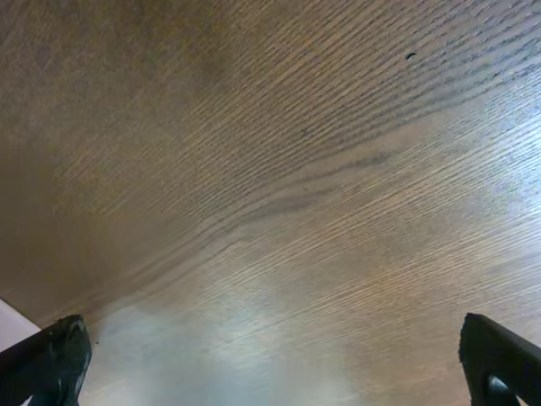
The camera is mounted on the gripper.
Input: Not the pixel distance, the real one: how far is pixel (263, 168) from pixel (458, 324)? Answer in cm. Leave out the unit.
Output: 17.2
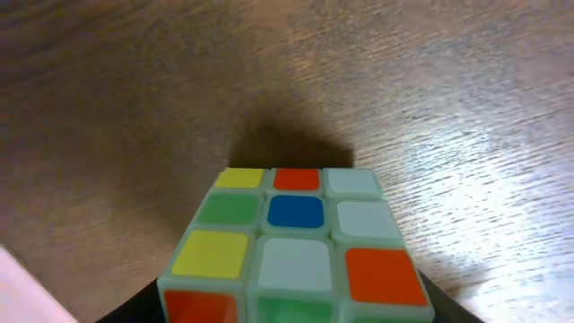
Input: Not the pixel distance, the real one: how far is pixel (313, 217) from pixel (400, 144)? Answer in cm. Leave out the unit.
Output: 4.8
